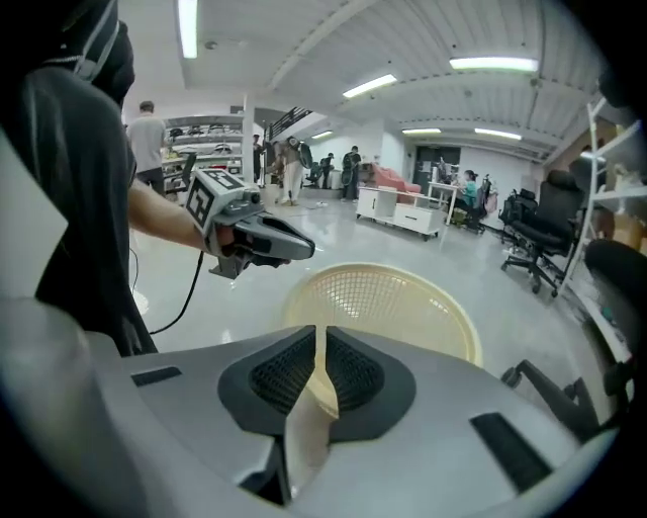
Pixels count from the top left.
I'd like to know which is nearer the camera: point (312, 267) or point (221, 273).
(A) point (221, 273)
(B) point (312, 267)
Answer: (A) point (221, 273)
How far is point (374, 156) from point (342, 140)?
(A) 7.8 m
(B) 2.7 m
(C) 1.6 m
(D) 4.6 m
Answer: (C) 1.6 m
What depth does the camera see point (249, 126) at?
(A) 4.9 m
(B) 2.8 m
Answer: (B) 2.8 m
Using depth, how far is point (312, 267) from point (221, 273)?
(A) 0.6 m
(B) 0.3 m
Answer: (A) 0.6 m
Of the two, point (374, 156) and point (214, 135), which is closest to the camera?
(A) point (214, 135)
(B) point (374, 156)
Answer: (A) point (214, 135)
